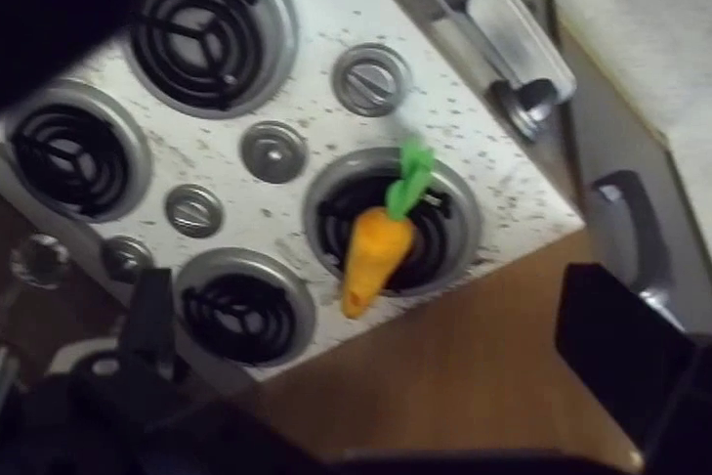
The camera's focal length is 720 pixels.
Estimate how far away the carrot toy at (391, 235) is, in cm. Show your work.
Physical size ~ 4.2 cm
Edge pixels: (361, 216), (411, 247)
Size in pixels = sqrt((411 - 361)**2 + (247 - 216)**2) = 59 px
Distance from the camera = focal length * physical size / size in pixels = 720 * 4.2 / 59 = 51.3 cm
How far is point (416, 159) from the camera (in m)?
0.484
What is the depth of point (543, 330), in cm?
43.8
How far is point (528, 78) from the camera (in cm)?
51.7
